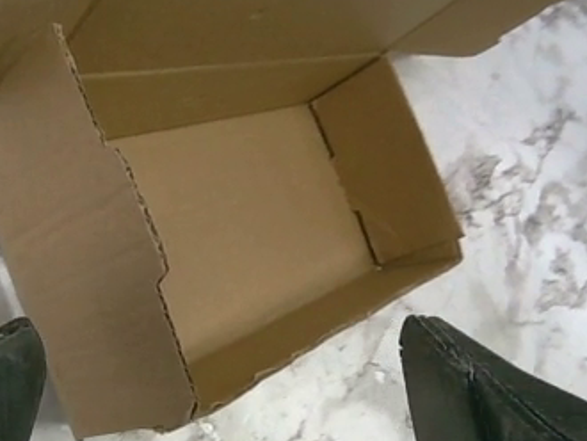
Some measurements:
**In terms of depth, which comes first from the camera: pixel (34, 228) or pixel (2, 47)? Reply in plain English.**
Pixel (2, 47) is closer.

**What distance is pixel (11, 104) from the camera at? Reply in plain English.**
Roughly 16.1 centimeters.

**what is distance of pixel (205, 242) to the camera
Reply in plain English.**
Looks like 27.7 centimeters.

